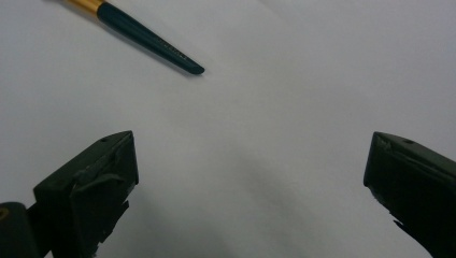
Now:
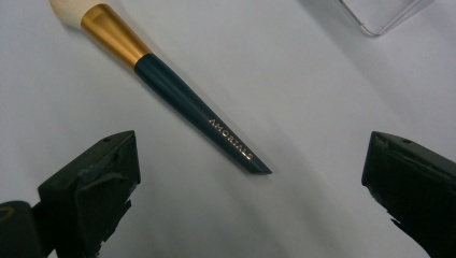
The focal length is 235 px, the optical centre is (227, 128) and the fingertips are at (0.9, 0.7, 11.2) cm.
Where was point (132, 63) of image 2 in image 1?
[94, 11]
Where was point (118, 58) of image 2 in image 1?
[82, 9]
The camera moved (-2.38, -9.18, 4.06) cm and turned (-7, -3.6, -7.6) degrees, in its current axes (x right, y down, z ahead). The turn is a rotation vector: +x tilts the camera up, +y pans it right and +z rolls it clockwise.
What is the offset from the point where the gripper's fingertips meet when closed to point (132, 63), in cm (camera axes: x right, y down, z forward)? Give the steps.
Match in image 1: (94, 11)
Lens distortion: small
With the camera's turn undone = (94, 11) rotated by (7, 3.6, 7.6) degrees = (123, -40)
Disparity in y = -40 − 63 = -103 px
Pixels from centre = -40 − 128 = -168 px
Depth = (focal length × move down − pixels from centre × move ahead) ÷ disparity = (235 × (-9.18) − (-168) × 4.06) ÷ (-103) = (-2157.3 − (-682.08)) ÷ (-103) = -1475.22 ÷ (-103) = 14.3 cm
Right of the camera = (x − centre x) × depth ÷ focal length = (132 − 227) × 14.3 ÷ 235 = -5.8 cm
Down from the camera = (y − centre y) × depth ÷ focal length = (63 − 128) × 14.3 ÷ 235 = -4.0 cm
Offset = (right, down, depth) − fingertips = (-5.8, -4.0, 14.3) − (0.9, 0.7, 11.2) = (-6.7, -4.7, 3.1) cm
Would closing now pinch that exact spot? no
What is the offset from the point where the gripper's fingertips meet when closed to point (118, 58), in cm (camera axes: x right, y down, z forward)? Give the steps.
Match in image 1: (82, 9)
Lens distortion: small
With the camera's turn undone = (82, 9) rotated by (7, 3.6, 7.6) degrees = (111, -43)
Disparity in y = -43 − 58 = -101 px
Pixels from centre = -43 − 128 = -171 px
Depth = (focal length × move down − pixels from centre × move ahead) ÷ disparity = (235 × (-9.18) − (-171) × 4.06) ÷ (-101) = (-2157.3 − (-694.26)) ÷ (-101) = -1463.04 ÷ (-101) = 14.5 cm
Right of the camera = (x − centre x) × depth ÷ focal length = (118 − 227) × 14.5 ÷ 235 = -6.7 cm
Down from the camera = (y − centre y) × depth ÷ focal length = (58 − 128) × 14.5 ÷ 235 = -4.3 cm
Offset = (right, down, depth) − fingertips = (-6.7, -4.3, 14.5) − (0.9, 0.7, 11.2) = (-7.6, -5.0, 3.3) cm
Would closing now pinch that exact spot? no
